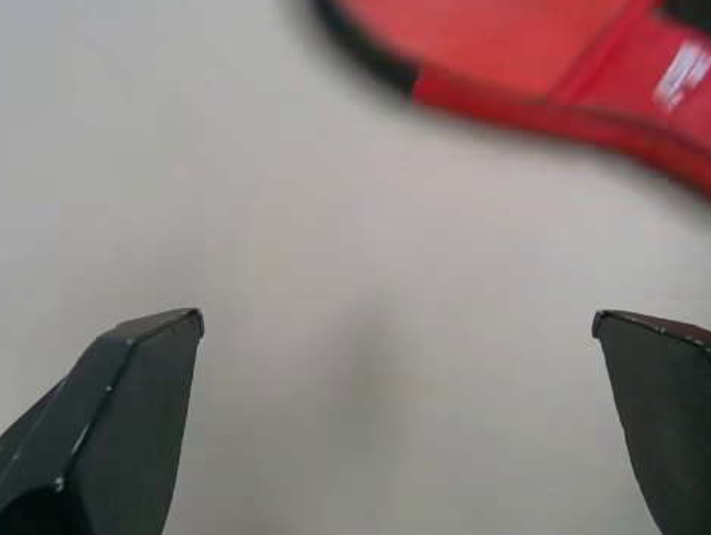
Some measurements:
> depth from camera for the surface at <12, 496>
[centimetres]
5.6 centimetres
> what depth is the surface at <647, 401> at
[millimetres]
87 millimetres
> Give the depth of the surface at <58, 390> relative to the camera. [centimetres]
6.7 centimetres
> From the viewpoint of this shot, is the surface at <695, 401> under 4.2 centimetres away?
no
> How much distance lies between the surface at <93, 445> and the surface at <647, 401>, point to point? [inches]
2.9 inches
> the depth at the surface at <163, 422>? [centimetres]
8.1 centimetres
